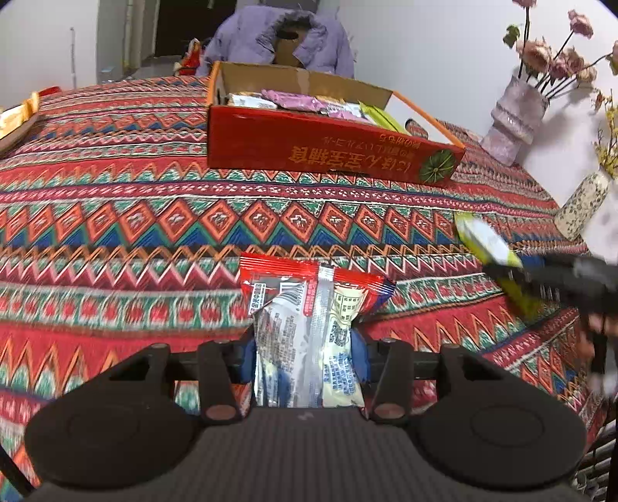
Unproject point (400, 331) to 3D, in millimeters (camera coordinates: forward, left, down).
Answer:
(201, -69, 55)

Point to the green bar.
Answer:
(490, 247)

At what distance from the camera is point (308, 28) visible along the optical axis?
888mm

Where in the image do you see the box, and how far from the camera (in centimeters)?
(328,151), 29.2 centimeters

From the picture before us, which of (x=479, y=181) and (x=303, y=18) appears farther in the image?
(x=303, y=18)

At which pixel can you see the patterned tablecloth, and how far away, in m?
[116, 232], 0.196 m

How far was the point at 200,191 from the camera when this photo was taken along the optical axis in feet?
0.817

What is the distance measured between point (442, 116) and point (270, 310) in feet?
3.747

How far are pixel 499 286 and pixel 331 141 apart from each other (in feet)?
0.787

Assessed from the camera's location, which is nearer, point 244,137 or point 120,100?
point 244,137

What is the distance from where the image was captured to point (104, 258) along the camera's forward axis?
0.178m

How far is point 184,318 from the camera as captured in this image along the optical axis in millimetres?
169

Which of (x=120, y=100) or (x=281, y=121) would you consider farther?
(x=120, y=100)

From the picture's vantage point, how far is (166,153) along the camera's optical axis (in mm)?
278

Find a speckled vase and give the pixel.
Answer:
(579, 205)

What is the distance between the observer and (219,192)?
0.833ft

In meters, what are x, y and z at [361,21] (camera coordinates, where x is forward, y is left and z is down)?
(1.394, -0.356, -1.549)

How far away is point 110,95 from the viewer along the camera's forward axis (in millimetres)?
371

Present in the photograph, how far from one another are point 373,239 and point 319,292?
0.410 ft

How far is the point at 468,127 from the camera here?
839 millimetres

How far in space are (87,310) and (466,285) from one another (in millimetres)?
321
